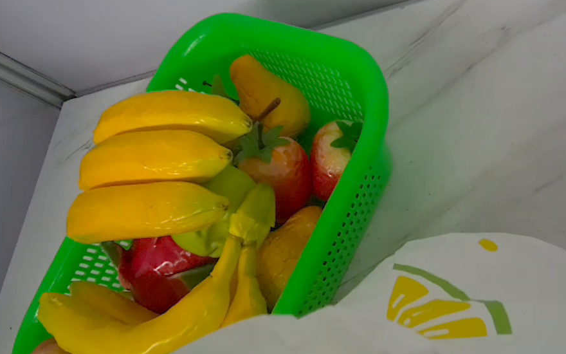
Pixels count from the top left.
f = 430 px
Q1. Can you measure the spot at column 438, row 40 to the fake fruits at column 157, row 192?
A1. 265 millimetres.

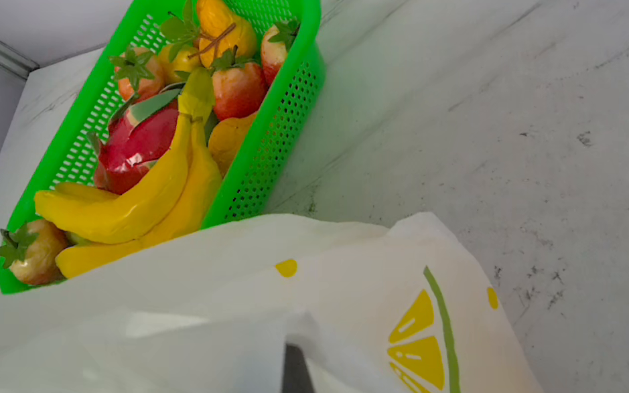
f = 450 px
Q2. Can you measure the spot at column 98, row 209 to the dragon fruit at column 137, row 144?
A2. 77 millimetres.

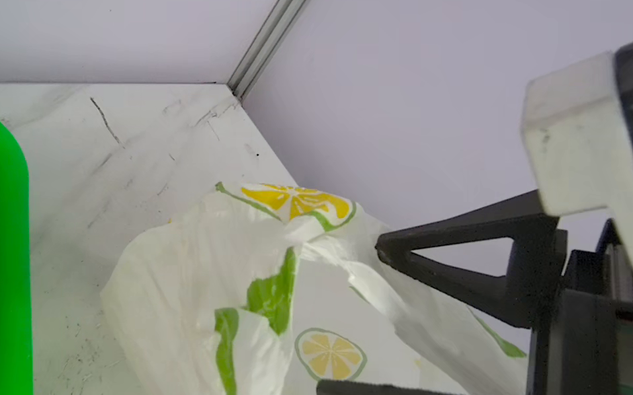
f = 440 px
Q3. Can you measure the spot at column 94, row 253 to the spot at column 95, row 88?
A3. 240 millimetres.

